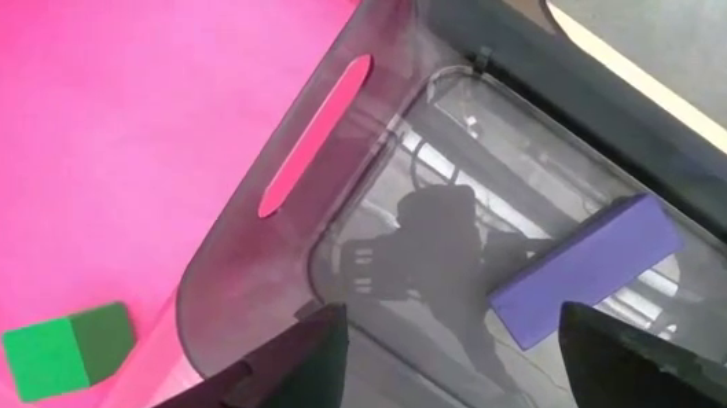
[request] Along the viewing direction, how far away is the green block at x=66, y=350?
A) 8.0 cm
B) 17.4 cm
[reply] B) 17.4 cm
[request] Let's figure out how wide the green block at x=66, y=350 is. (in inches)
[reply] 1.1 in.
